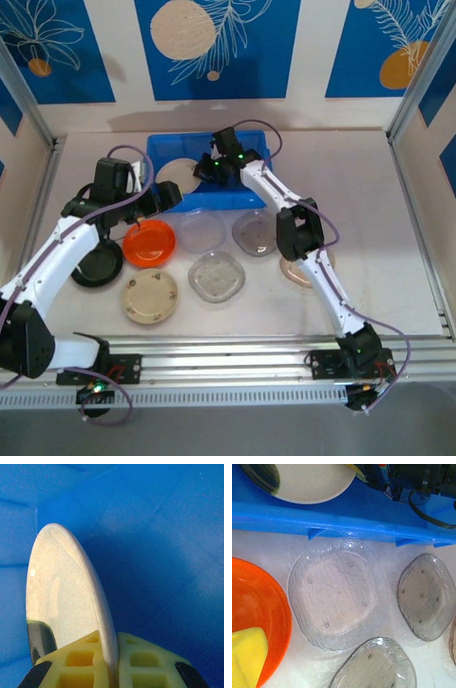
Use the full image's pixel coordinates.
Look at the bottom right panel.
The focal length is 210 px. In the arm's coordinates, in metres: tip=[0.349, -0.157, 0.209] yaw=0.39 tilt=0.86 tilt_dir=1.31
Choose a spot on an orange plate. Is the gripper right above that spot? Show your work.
Orange plate: pixel (234, 593)
Where the gripper would land: (282, 617)
Error right in the image ~ -0.049 m
Error up in the image ~ 0.026 m
Image right, in the arm's axes = (cos(yaw), sin(yaw)) = (cos(0.39), sin(0.39)) = (0.925, 0.380)
Image up, in the arm's axes = (-sin(yaw), cos(yaw)) = (-0.380, 0.925)
Move = error right * image right + error up * image up = -0.049 * (0.925, 0.380) + 0.026 * (-0.380, 0.925) = (-0.055, 0.005) m
New position = tip + move = (0.349, -0.157) + (-0.055, 0.005) = (0.294, -0.152) m
Length of the move = sqrt((-0.055)**2 + 0.005**2) = 0.055 m
Lined up (within 0.02 m)? 0.055 >= 0.02, so no
